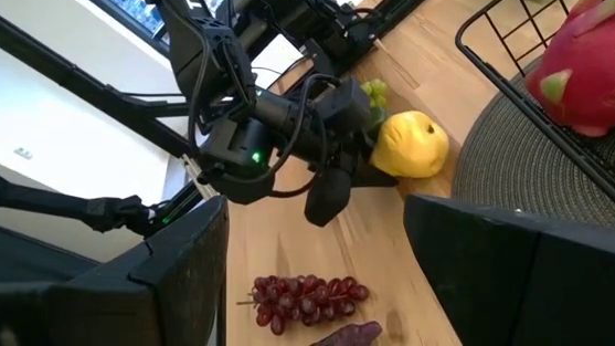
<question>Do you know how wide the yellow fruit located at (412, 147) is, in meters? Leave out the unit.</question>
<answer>0.076</answer>
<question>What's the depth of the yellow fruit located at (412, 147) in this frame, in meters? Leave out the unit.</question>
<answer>0.372</answer>
